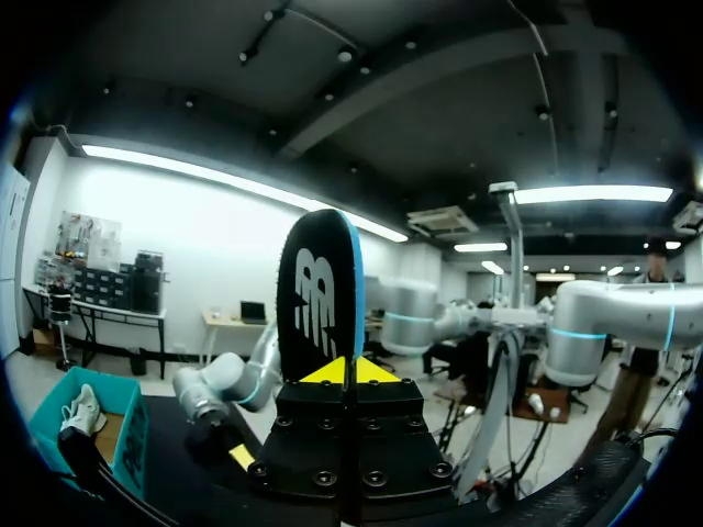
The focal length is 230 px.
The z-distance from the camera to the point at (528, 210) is 3.055m.
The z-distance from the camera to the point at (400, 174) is 3.622m.
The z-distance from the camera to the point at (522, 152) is 2.231m.
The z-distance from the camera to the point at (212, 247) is 2.682m.
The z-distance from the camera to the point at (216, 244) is 2.729m.
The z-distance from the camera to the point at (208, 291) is 2.624m.
